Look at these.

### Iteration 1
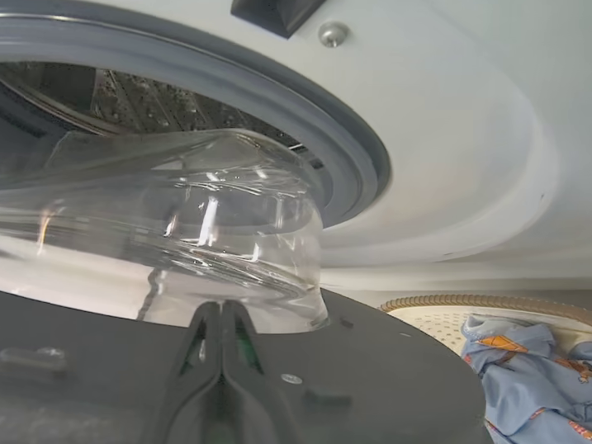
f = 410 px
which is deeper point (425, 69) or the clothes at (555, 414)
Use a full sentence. Comparing point (425, 69) with the clothes at (555, 414), the object at greater depth is the clothes at (555, 414).

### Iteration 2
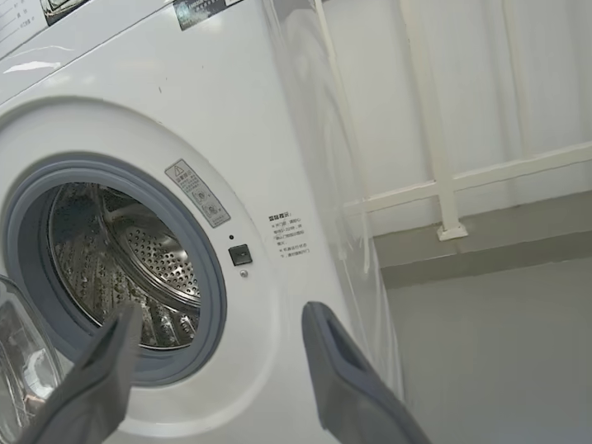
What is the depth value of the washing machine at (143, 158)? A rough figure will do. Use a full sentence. From where the picture was taken, the washing machine at (143, 158) is about 0.41 m away.

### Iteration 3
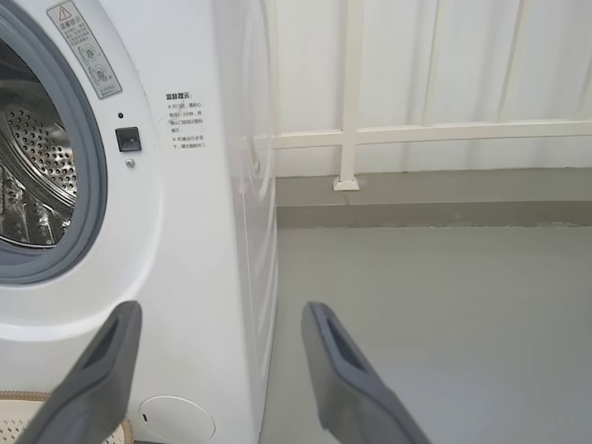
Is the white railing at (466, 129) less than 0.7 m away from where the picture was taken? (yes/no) No.
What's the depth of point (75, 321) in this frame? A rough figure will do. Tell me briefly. The depth of point (75, 321) is 0.45 m.
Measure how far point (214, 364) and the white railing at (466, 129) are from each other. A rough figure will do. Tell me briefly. Point (214, 364) and the white railing at (466, 129) are 0.97 m apart.

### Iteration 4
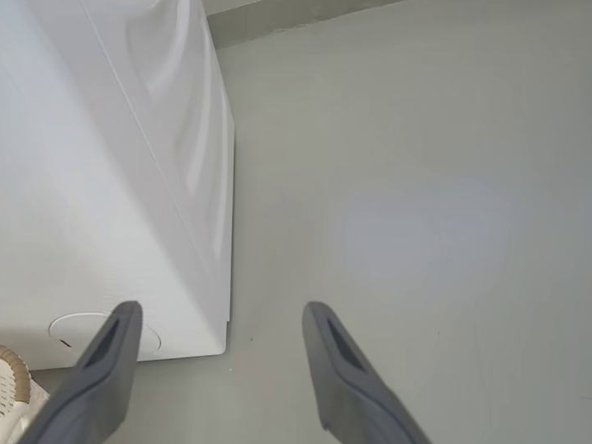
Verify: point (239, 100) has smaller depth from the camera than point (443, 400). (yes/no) No.
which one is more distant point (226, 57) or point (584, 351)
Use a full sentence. Of the pair point (226, 57) and point (584, 351), the one farther out is point (226, 57).
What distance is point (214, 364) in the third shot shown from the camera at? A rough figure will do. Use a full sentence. The distance from the camera to point (214, 364) in the third shot shown is 0.45 m.
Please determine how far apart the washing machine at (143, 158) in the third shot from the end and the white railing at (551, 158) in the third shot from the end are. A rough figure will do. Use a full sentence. The direct distance between the washing machine at (143, 158) in the third shot from the end and the white railing at (551, 158) in the third shot from the end works out to 1.07 m.
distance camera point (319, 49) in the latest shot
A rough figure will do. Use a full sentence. The picture puts point (319, 49) in the latest shot at a depth of 0.80 m.
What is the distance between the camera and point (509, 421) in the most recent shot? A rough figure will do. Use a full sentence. The camera is separated from point (509, 421) in the most recent shot by 0.35 m.
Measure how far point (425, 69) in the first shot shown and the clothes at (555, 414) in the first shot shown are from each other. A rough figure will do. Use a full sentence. The estimated distance from the clothes at (555, 414) in the first shot shown to point (425, 69) in the first shot shown is 0.38 m.
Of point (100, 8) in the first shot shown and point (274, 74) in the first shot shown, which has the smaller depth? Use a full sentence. When point (100, 8) in the first shot shown and point (274, 74) in the first shot shown are compared by distance to the camera, the closer is point (100, 8) in the first shot shown.
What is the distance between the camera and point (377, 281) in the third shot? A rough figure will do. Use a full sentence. Point (377, 281) in the third shot lies at roughly 0.94 m from the camera.
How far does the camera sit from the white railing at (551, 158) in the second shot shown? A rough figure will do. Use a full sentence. From where the picture was taken, the white railing at (551, 158) in the second shot shown is about 1.14 m away.
